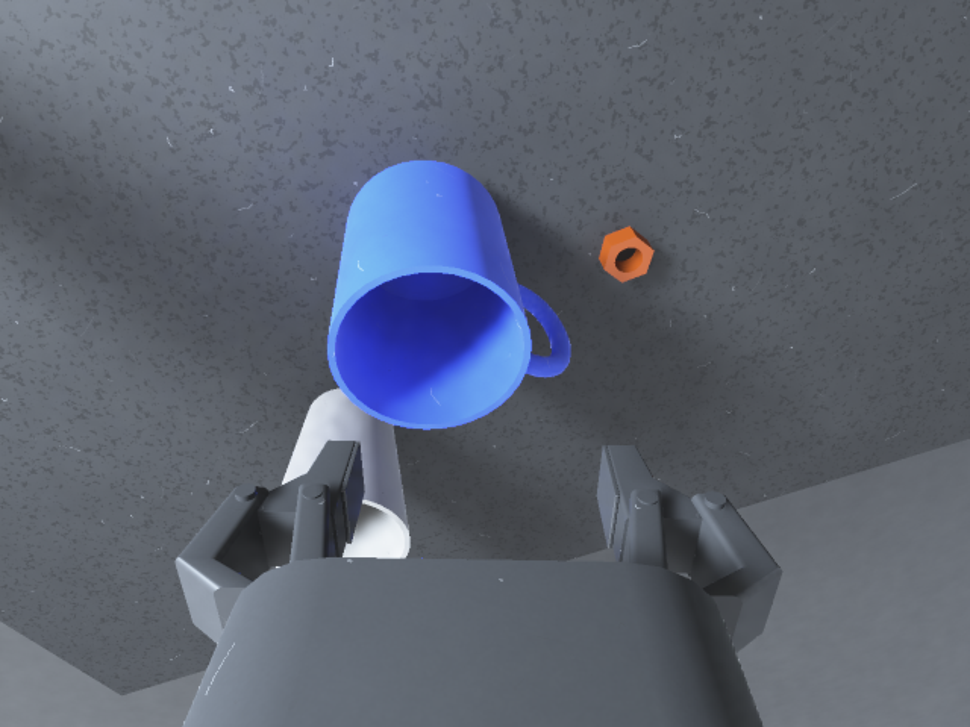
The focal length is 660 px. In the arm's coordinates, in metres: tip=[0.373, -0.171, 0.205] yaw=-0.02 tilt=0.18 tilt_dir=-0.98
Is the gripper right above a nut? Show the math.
Nut: at (634, 262)
Spot straight below the gripper: (456, 269)
Gap right in the picture ≈ 0.108 m
Gap up in the picture ≈ -0.060 m
Picture right, in the arm's axes = (cos(yaw), sin(yaw)) = (cos(-0.02), sin(-0.02)) = (1.000, -0.020)
Picture up, in the arm's axes = (-sin(yaw), cos(yaw)) = (0.020, 1.000)
Move = gap right × picture right + gap up × picture up = 0.108 × (1.000, -0.020) + (-0.060) × (0.020, 1.000) = (0.107, -0.062) m
New position = tip + move = (0.373, -0.171) + (0.107, -0.062) = (0.480, -0.233) m
Distance to move = √(0.107² + (-0.062)²) = 0.124 m
Lined up (within 0.02 m)? 0.124 ≥ 0.02, so no
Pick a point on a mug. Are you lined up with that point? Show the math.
Mug: at (432, 320)
Spot straight below the gripper: (456, 269)
Gap right in the picture ≈ -0.010 m
Gap up in the picture ≈ -0.081 m
Picture right, in the arm's axes = (cos(yaw), sin(yaw)) = (cos(-0.02), sin(-0.02)) = (1.000, -0.020)
Picture up, in the arm's axes = (-sin(yaw), cos(yaw)) = (0.020, 1.000)
Move = gap right × picture right + gap up × picture up = -0.010 × (1.000, -0.020) + (-0.081) × (0.020, 1.000) = (-0.012, -0.081) m
New position = tip + move = (0.373, -0.171) + (-0.012, -0.081) = (0.361, -0.252) m
Distance to move = √((-0.012)² + (-0.081)²) = 0.082 m
Lined up (within 0.02 m)? 0.082 ≥ 0.02, so no
